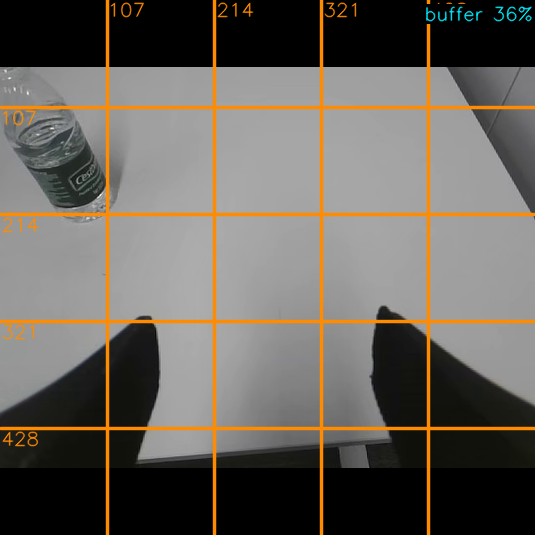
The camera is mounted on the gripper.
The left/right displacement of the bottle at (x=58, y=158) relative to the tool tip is 0.177 m to the left.
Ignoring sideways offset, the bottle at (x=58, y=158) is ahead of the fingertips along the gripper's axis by 0.271 m.
